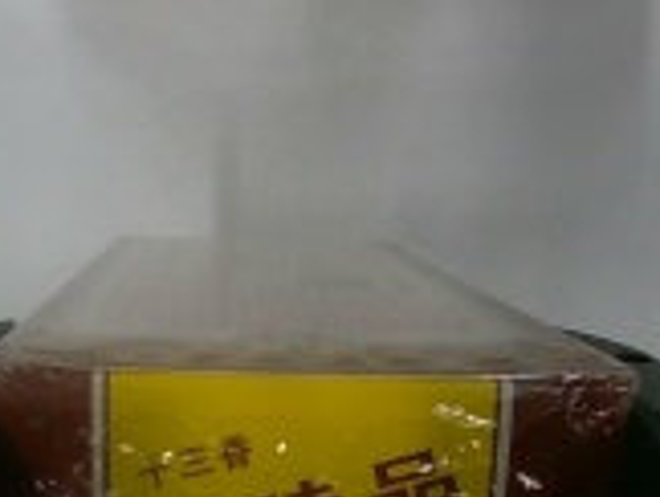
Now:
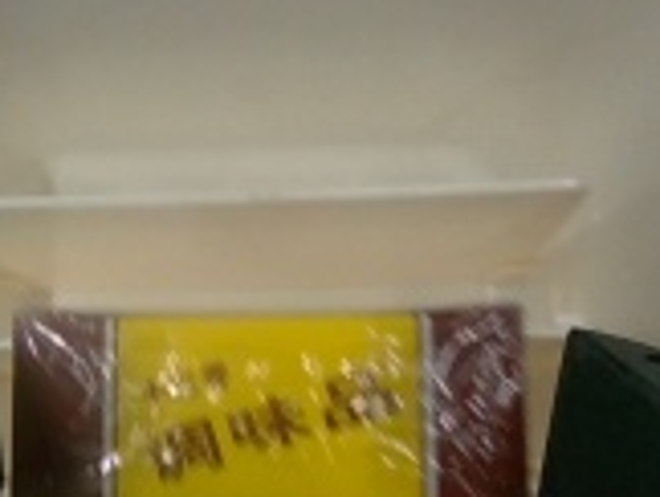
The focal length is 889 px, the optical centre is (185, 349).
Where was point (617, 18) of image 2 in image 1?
out of view
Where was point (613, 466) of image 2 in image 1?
on the gripper
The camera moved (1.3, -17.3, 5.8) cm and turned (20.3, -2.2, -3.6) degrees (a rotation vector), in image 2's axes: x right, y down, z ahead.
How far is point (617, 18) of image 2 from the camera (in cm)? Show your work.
In image 1: out of view, so can't triangulate
Depth ≈ 15.2 cm
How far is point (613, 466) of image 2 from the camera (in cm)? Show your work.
In image 1: it moves with the camera, so can't triangulate
Depth ≈ 8.6 cm
